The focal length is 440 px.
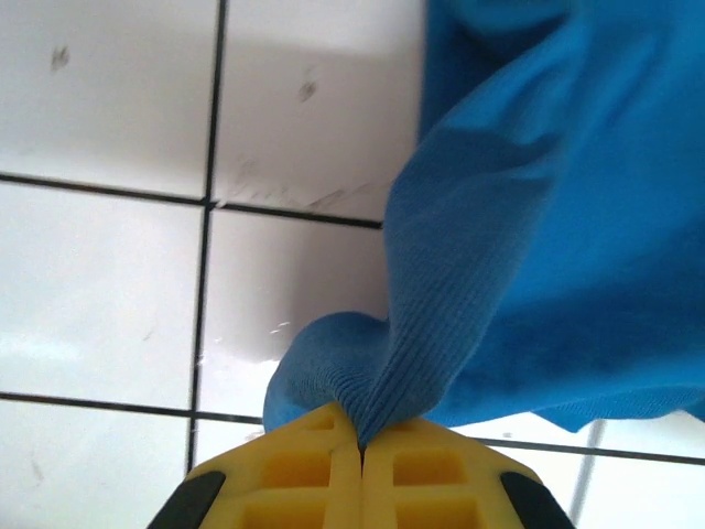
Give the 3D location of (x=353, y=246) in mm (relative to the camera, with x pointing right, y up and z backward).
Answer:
(1, 9, -194)

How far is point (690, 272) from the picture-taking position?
0.20 meters

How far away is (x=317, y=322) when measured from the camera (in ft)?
0.64

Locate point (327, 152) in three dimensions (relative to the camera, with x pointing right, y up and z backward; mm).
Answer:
(-10, 49, -185)

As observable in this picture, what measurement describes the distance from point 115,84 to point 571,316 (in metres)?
0.22

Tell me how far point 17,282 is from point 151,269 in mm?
59

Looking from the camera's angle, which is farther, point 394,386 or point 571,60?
point 571,60

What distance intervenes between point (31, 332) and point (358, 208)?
0.517ft

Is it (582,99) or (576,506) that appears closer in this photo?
(582,99)

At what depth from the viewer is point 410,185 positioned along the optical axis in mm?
164

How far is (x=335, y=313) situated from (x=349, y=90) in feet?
0.32

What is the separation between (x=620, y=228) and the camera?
0.19 meters

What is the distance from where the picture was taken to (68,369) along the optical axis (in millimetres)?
199

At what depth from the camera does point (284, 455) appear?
71mm

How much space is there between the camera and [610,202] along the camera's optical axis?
19.1 cm

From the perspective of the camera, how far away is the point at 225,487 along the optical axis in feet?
0.20

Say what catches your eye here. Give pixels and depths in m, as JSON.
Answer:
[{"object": "blue cloth", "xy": [551, 255], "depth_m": 0.194}]
